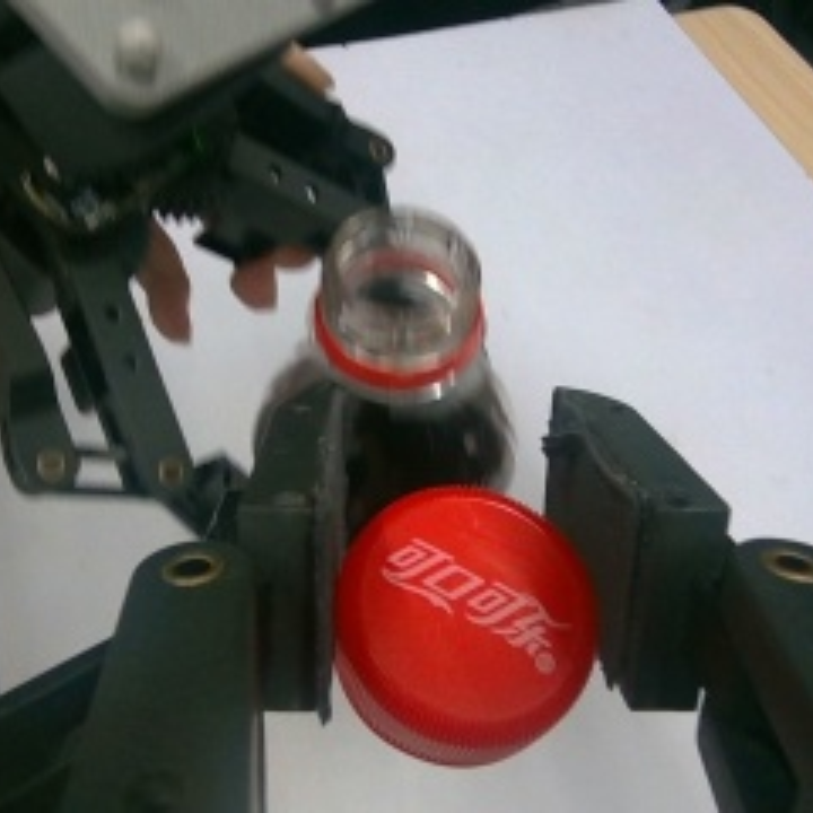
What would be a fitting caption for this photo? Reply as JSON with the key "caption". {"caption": "Robot grippers at work with a bottle on a white surface"}
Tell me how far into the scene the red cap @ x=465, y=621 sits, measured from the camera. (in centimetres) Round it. 7 cm
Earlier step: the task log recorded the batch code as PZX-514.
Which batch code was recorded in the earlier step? The recorded batch code was PZX-514.
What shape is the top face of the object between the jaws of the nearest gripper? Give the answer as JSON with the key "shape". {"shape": "round"}
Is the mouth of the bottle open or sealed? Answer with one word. Open
